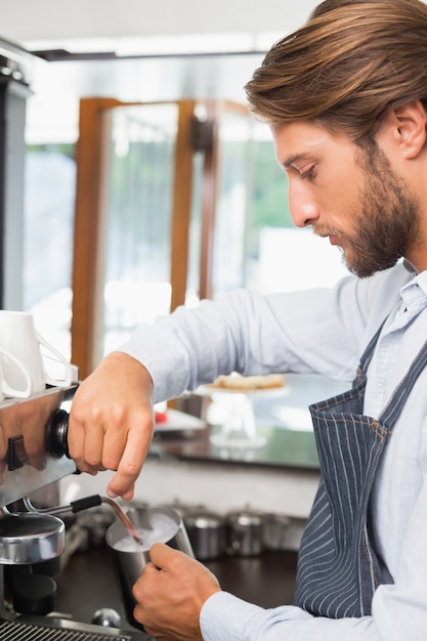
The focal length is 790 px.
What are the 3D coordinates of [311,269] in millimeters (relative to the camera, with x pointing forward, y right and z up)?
(5930, 740, 382)

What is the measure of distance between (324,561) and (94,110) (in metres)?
3.82

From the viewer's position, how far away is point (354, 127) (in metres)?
1.01

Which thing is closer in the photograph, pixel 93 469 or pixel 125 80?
pixel 93 469

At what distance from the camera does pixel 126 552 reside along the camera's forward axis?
1.13m

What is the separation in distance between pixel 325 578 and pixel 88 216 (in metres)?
3.75

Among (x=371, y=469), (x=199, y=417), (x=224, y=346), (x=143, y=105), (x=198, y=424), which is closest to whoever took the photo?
(x=371, y=469)

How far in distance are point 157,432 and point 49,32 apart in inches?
60.1

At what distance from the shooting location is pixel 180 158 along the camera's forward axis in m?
4.50

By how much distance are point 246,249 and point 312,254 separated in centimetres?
76

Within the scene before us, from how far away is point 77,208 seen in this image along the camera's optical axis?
15.2 ft

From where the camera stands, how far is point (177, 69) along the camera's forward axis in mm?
1712

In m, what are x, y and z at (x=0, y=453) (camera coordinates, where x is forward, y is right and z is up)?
(0.87, -0.24, -0.15)

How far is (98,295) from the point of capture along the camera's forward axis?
472 centimetres

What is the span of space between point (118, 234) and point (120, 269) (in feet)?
0.69

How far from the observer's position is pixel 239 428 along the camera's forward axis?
234 centimetres

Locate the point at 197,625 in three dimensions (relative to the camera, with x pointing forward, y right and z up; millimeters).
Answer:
(1031, -21, -399)

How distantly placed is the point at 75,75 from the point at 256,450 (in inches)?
42.1

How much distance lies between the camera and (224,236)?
5.38 meters

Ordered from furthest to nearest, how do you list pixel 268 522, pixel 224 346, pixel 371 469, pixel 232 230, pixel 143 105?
pixel 232 230 > pixel 143 105 > pixel 268 522 > pixel 224 346 > pixel 371 469

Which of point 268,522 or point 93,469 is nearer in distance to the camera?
point 93,469

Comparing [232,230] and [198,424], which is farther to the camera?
[232,230]

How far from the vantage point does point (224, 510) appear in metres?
1.90
